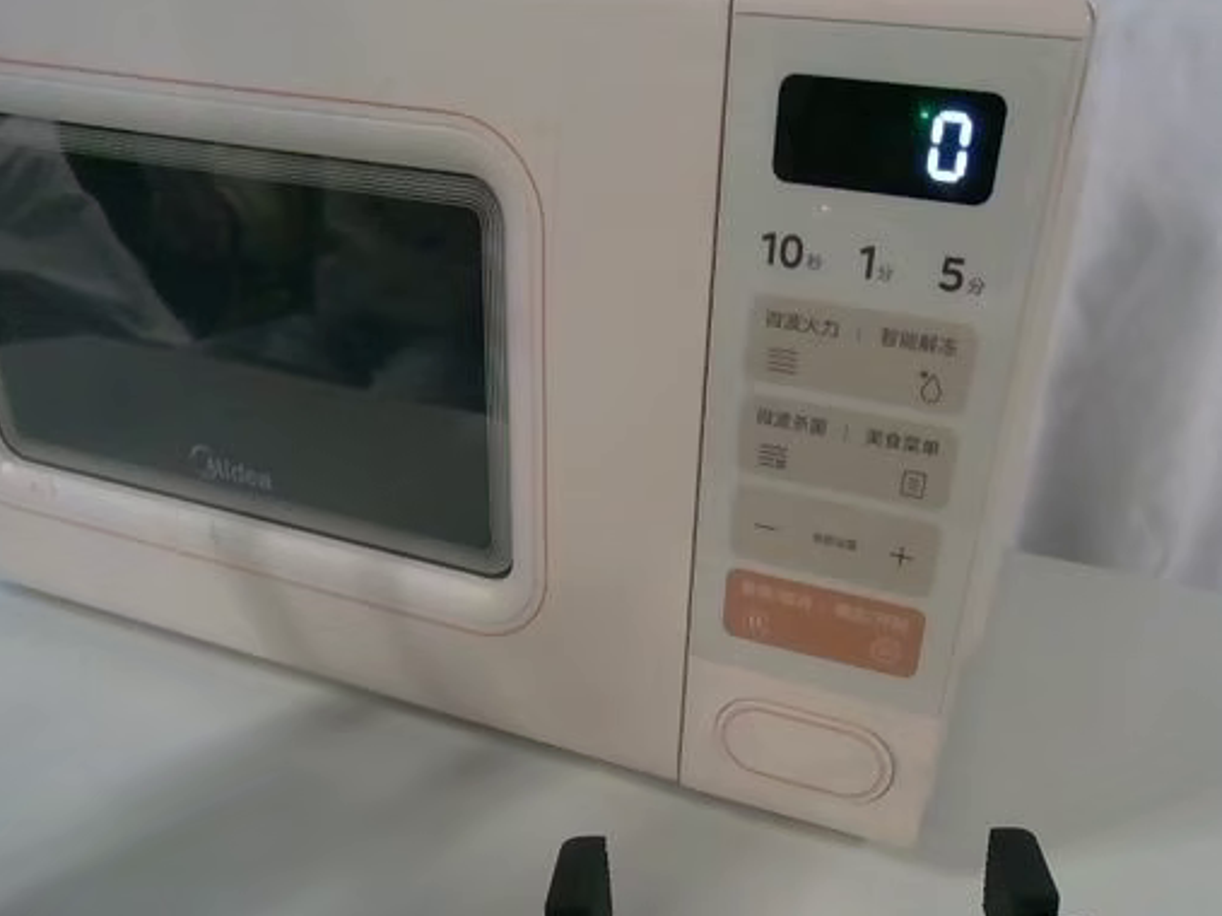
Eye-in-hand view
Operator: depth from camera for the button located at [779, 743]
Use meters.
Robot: 0.295 meters
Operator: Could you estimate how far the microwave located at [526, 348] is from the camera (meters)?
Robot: 0.269 meters
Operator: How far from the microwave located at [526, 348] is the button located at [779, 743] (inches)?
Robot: 5.5 inches
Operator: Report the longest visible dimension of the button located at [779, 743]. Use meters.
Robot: 0.055 meters
